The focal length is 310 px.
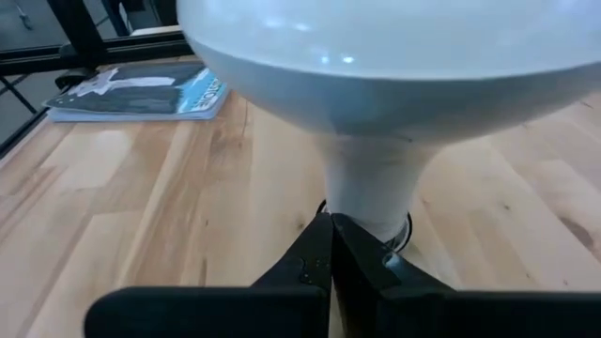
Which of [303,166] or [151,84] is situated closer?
[303,166]

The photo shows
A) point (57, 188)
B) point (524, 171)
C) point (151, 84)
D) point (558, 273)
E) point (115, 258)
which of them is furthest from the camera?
point (151, 84)

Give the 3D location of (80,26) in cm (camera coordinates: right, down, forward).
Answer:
(-32.1, -20.4, 43.8)

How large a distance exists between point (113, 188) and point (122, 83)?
0.199 m

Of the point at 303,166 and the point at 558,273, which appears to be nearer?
the point at 558,273

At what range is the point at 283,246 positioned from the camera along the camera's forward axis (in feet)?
0.662

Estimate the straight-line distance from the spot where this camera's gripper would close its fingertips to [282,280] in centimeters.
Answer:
5.1

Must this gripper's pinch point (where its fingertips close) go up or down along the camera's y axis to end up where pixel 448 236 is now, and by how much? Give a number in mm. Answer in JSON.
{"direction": "down", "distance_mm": 26}

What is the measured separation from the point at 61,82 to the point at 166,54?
0.148 m

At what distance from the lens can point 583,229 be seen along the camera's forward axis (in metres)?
0.192

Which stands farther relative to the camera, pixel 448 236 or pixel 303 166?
pixel 303 166

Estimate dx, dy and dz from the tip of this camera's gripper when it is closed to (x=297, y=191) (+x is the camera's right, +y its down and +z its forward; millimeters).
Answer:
(-15, -1, 130)

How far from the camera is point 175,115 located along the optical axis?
33.0 cm

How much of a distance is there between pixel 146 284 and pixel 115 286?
0.020m

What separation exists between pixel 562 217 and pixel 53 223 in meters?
0.366

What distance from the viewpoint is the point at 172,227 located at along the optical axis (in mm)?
221

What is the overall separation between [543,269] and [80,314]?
269 mm

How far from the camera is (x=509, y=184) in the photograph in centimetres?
22.7

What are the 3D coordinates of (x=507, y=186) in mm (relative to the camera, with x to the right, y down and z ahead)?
(152, 14, 226)

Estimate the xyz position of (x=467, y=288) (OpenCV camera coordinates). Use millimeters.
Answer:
(92, 67, 169)

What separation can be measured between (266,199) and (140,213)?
0.319 ft

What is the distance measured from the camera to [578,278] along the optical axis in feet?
0.551

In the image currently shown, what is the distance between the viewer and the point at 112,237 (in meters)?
0.219

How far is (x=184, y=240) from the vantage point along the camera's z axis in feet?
0.692

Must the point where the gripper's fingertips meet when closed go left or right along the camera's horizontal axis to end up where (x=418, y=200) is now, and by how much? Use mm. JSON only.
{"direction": "right", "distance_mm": 74}

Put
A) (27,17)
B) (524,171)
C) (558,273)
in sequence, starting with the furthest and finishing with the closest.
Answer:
(27,17)
(524,171)
(558,273)

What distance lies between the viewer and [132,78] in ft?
1.319
